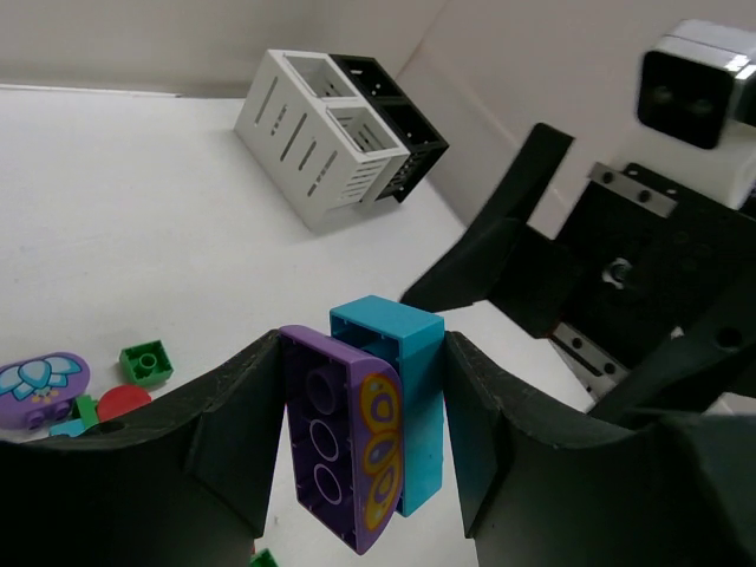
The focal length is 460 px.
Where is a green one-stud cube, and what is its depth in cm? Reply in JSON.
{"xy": [145, 363], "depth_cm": 39.2}
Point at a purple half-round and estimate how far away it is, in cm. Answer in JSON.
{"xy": [40, 386], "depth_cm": 32.4}
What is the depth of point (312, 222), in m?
0.61
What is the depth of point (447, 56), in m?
0.84
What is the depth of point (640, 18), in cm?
64.8
